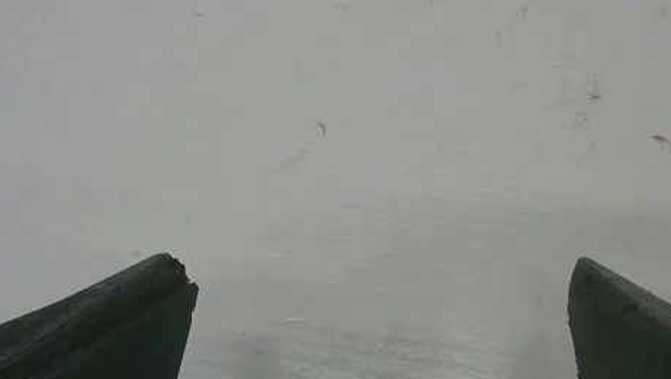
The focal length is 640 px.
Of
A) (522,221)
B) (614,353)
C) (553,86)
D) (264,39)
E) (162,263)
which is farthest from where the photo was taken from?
(264,39)

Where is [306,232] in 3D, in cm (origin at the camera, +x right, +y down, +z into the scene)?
(-0.9, 1.4, 20.6)

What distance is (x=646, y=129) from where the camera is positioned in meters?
0.210

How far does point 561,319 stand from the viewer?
0.602 feet

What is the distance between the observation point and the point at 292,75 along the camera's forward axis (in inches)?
9.28

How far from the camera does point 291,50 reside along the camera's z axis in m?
0.241

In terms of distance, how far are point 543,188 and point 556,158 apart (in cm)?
1.2

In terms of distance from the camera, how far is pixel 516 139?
0.701 ft

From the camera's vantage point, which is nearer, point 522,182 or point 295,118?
point 522,182

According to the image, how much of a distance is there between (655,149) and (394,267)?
0.097 metres

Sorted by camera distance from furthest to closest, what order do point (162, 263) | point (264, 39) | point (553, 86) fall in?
point (264, 39), point (553, 86), point (162, 263)

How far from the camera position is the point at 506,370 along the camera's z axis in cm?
17.8

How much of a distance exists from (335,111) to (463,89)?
4.6 cm

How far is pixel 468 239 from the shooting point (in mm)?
199

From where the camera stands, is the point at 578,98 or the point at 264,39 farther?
the point at 264,39

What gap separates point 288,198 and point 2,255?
92mm

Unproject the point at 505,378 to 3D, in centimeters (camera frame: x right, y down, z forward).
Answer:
(4.9, 5.4, 17.8)

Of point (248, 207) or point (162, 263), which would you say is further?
point (248, 207)

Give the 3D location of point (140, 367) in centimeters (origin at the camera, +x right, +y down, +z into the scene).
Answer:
(-3.6, 3.3, 12.2)

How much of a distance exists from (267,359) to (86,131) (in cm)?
10.6

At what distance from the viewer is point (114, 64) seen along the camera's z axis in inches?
9.66

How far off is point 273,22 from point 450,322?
133 mm

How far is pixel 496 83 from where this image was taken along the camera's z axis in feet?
0.740
